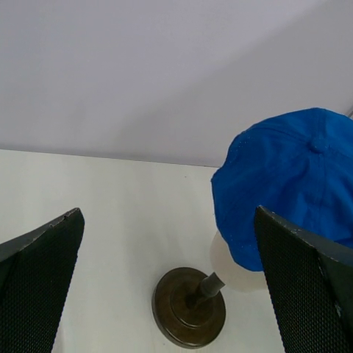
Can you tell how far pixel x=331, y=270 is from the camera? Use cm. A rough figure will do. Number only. 8
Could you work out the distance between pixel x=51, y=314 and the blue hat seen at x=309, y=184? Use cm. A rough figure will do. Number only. 23
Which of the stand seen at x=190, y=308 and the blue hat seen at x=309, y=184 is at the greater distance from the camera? stand
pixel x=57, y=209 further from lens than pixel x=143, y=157 nope
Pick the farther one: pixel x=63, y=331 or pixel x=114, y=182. pixel x=114, y=182
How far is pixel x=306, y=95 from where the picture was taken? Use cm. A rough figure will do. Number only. 80
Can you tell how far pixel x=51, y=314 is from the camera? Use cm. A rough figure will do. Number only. 11
